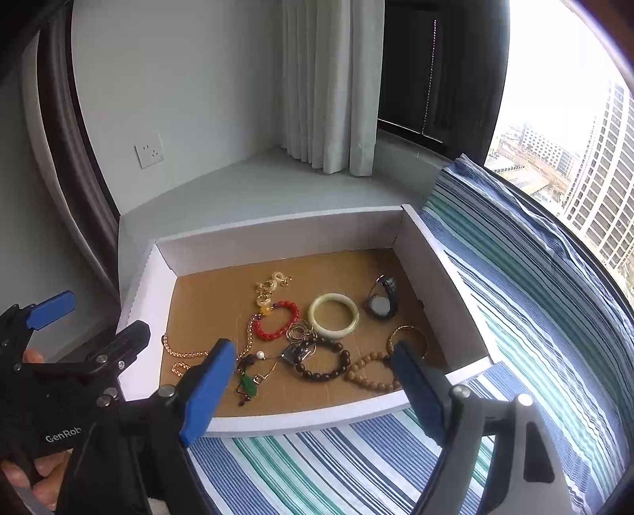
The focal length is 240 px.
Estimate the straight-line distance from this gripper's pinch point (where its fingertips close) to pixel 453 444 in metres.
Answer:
0.09

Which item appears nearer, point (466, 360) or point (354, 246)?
point (466, 360)

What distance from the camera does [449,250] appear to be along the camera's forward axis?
0.48 metres

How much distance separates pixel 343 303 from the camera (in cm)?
39.3

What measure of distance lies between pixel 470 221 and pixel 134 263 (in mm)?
816

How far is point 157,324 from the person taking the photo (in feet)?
1.10

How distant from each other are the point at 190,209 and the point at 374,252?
497 mm

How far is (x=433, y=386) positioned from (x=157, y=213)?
762mm

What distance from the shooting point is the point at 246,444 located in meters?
0.25

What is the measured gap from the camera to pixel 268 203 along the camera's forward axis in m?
0.60

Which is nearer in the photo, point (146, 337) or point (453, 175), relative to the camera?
point (146, 337)

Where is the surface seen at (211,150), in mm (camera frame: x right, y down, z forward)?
(-359, -420, 710)

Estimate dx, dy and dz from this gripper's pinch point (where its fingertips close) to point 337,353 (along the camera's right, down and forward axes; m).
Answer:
(0.031, 0.080, 0.206)

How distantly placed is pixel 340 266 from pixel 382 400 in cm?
27.7

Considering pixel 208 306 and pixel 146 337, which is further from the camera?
pixel 208 306

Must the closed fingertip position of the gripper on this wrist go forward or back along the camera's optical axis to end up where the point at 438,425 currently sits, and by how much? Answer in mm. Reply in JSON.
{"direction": "back", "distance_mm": 65}

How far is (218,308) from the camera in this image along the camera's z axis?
388 mm

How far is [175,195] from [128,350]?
72.2cm

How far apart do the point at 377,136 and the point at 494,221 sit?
427mm

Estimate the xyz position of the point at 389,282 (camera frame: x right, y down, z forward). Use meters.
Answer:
(0.106, 0.014, 0.336)

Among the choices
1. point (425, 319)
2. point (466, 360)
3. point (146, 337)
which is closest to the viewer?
point (146, 337)

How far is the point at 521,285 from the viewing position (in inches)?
16.33

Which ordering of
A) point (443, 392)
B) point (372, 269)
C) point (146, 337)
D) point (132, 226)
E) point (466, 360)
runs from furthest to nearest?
point (132, 226) > point (372, 269) > point (466, 360) > point (146, 337) > point (443, 392)

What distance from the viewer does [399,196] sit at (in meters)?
0.62

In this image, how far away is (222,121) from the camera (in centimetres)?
66.1

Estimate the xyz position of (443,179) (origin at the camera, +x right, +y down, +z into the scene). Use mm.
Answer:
(322, -234, 517)

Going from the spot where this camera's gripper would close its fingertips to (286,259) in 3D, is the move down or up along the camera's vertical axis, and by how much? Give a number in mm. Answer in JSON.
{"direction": "up", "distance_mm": 62}
